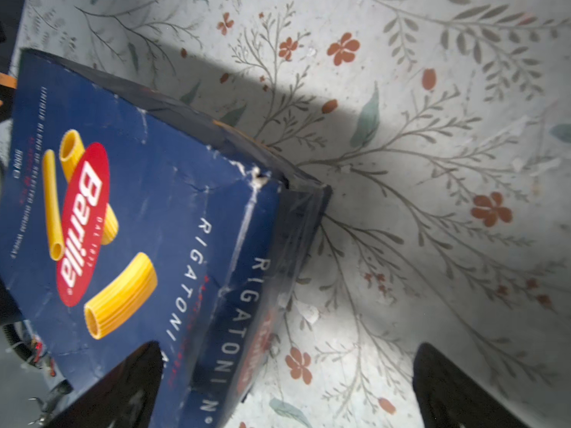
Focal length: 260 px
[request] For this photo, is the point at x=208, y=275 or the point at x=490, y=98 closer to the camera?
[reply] point at x=208, y=275
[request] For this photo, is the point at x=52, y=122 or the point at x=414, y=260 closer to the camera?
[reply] point at x=414, y=260
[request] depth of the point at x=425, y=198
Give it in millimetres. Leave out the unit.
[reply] 121
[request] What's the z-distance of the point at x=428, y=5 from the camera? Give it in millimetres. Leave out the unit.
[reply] 122
